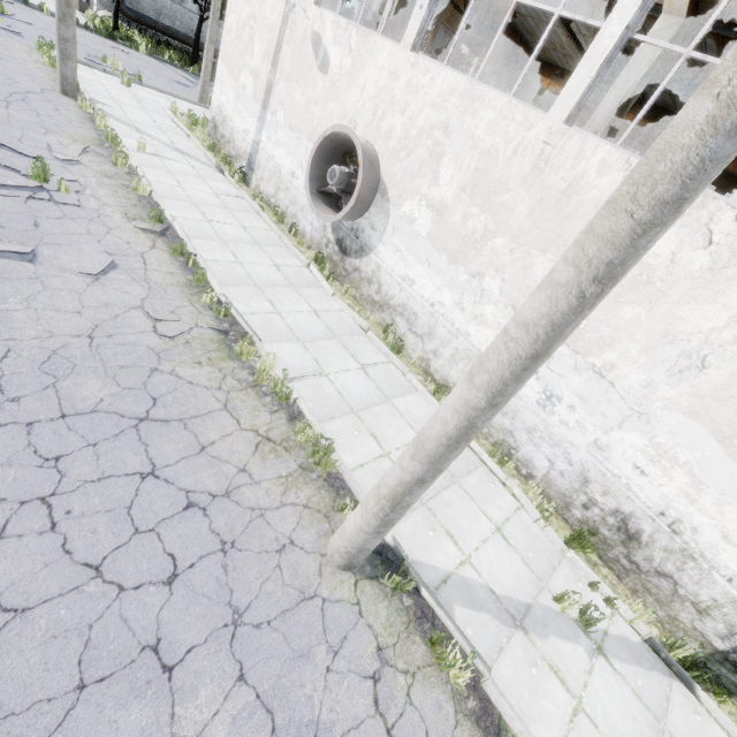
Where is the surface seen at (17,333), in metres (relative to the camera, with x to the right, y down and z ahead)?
(-4.83, -0.48, 5.08)

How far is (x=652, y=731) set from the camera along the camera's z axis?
15.7 feet

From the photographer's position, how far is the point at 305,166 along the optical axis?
36.0ft

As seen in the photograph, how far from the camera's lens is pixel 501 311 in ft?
24.3

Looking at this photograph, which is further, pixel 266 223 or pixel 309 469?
pixel 266 223

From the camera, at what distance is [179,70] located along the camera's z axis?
77.1 feet

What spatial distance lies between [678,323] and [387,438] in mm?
4881

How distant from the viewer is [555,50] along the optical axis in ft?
64.7

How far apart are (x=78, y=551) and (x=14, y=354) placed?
9.64 ft

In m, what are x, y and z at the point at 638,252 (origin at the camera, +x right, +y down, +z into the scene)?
(1.61, -0.69, 2.19)

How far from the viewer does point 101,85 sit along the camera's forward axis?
47.9 feet

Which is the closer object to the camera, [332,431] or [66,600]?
[66,600]

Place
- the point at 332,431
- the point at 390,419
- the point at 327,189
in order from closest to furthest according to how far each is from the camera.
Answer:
the point at 332,431 < the point at 390,419 < the point at 327,189

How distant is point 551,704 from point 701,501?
3713 mm

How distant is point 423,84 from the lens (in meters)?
7.93

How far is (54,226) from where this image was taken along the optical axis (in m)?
7.08

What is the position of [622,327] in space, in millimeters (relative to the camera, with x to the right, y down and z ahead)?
(4159, -670, 6035)

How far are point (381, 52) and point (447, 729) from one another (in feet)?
39.6

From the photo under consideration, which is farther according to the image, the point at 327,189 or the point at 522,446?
the point at 327,189

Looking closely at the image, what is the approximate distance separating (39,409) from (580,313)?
5811 mm

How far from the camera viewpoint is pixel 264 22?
37.4ft

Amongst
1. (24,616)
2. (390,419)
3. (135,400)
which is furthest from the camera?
(390,419)

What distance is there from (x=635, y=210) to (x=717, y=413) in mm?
5105
